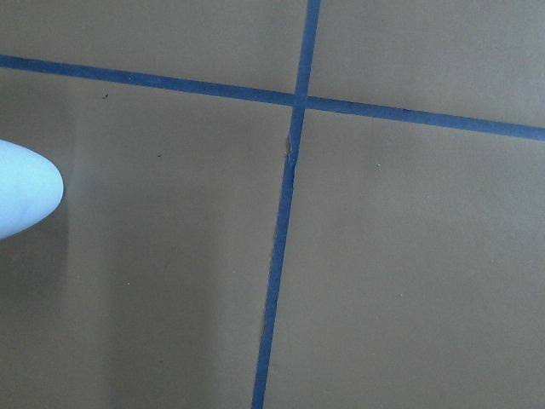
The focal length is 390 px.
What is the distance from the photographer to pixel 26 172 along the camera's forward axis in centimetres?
26.4

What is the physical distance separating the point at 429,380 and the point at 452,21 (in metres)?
0.303

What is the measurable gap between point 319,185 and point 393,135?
0.241ft

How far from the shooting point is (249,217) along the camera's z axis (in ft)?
1.087

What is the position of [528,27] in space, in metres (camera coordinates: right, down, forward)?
(0.209, -0.144, 0.321)

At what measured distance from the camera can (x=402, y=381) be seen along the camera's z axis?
1.122ft

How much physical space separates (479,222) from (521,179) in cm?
5.1

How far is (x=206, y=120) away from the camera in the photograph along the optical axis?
1.067 ft

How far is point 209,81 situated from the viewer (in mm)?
323

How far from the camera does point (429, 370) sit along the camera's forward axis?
341mm

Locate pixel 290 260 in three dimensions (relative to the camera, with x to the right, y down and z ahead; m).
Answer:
(0.015, 0.048, 0.334)

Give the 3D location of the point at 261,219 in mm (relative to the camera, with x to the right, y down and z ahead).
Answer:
(-10, 14, 331)

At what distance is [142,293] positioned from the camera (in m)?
0.336

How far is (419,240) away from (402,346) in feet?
0.305

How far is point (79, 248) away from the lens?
1.091ft

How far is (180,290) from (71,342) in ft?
0.345

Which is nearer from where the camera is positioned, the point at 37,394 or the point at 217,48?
the point at 217,48

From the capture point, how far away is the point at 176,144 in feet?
1.071

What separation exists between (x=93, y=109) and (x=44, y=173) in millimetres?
67

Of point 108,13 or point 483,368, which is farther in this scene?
point 483,368

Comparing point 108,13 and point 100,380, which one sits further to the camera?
point 100,380
